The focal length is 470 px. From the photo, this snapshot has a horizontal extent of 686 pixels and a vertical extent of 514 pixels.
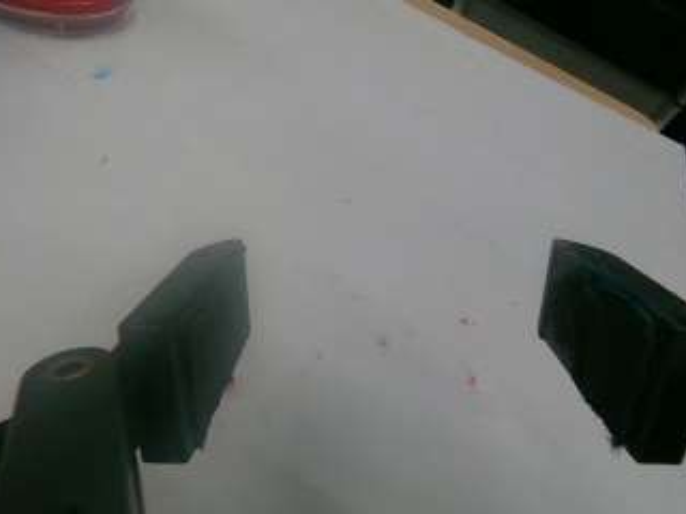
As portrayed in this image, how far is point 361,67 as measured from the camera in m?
0.298

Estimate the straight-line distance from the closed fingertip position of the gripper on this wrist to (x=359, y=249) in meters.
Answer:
0.085

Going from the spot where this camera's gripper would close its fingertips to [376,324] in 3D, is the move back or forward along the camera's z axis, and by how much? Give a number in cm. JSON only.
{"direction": "forward", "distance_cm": 6.2}

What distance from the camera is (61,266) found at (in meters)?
0.153

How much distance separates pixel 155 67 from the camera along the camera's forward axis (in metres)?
0.235

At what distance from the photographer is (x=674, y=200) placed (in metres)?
0.311

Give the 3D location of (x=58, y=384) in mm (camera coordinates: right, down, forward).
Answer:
(-37, 17, 61)

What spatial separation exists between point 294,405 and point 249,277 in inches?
1.99

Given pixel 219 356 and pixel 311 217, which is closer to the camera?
pixel 219 356

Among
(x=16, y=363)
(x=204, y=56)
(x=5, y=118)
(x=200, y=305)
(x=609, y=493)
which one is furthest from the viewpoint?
(x=204, y=56)

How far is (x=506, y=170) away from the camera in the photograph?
0.271 meters

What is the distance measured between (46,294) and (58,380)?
10.0 centimetres

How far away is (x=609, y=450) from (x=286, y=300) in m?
0.132

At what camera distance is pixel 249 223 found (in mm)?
188

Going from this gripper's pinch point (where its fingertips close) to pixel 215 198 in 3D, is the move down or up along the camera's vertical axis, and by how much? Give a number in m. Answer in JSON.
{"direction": "up", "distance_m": 0.030}

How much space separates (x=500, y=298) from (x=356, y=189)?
0.270 ft

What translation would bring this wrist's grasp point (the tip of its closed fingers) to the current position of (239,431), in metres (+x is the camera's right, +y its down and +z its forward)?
(-0.043, 0.044, 0.024)

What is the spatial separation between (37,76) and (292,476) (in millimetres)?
200

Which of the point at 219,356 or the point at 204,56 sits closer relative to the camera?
the point at 219,356

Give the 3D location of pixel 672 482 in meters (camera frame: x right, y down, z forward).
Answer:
(0.122, 0.084, 0.167)

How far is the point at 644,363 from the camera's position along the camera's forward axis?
70mm

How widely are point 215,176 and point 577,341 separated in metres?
0.158

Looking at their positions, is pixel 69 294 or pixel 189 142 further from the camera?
pixel 189 142

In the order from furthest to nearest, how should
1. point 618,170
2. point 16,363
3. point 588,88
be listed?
point 588,88
point 618,170
point 16,363

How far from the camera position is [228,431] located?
135mm

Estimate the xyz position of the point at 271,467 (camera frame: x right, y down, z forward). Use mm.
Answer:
(-20, 60, 132)

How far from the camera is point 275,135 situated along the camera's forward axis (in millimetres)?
229
